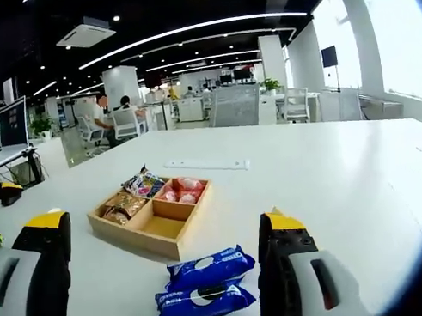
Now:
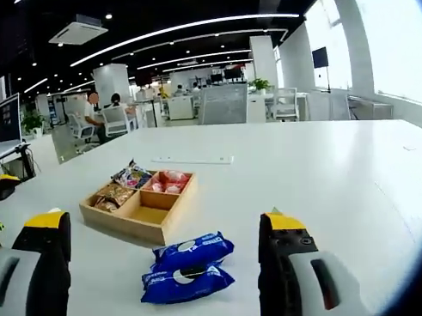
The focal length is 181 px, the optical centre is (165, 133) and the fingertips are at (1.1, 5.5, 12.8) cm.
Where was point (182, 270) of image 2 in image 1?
[200, 290]
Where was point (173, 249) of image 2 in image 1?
[189, 266]
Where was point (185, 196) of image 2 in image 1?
[201, 206]
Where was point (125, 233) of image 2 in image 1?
[137, 247]
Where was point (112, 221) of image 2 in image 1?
[122, 234]
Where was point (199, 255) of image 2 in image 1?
[218, 273]
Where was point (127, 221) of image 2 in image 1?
[139, 234]
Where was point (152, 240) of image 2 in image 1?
[166, 255]
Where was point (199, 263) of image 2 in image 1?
[218, 281]
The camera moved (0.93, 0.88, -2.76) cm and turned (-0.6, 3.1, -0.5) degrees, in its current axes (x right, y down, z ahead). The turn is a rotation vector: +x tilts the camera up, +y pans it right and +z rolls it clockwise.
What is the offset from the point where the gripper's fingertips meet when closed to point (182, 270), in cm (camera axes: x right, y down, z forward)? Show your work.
Same point in image 1: (200, 290)
Lens distortion: too large to triangulate
Depth: about 17.7 cm
Right of the camera: about 2.2 cm
Down from the camera: about 17.0 cm
From the fingertips = (right, down, depth) - fingertips = (2.2, 17.0, 17.7) - (1.1, 5.5, 12.8) = (1.1, 11.5, 4.9) cm
Would closing now pinch that exact spot? no
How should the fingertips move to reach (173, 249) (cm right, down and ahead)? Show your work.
Same point in image 1: (189, 266)
Lens distortion: too large to triangulate
Depth: about 21.6 cm
Right of the camera: about 1.1 cm
Down from the camera: about 16.3 cm
From the fingertips = (right, down, depth) - fingertips = (1.1, 16.3, 21.6) - (1.1, 5.5, 12.8) = (0.0, 10.8, 8.8) cm
Would closing now pinch that exact spot? no
